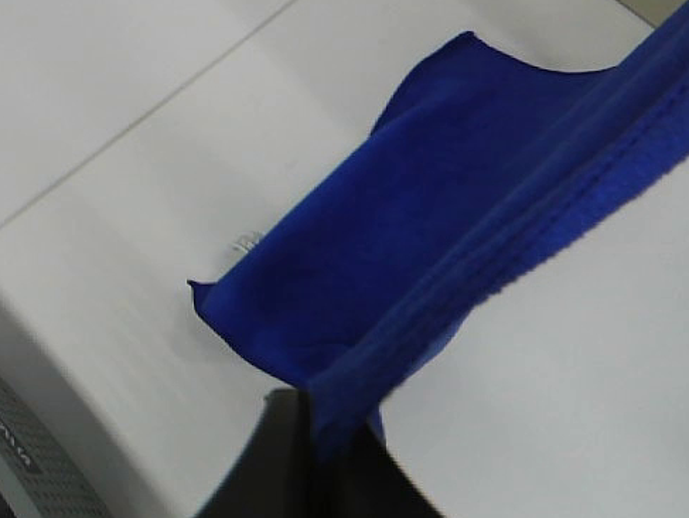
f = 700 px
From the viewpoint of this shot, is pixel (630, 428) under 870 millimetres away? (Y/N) Y
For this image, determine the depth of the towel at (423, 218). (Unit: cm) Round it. Roughly 56 centimetres.
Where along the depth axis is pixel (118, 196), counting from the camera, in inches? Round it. About 23 inches.
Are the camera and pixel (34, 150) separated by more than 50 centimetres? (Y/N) Y
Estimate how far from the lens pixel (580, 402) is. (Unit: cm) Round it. Depth: 51 centimetres.
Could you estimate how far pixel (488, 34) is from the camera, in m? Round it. Somewhere near 0.62 metres.
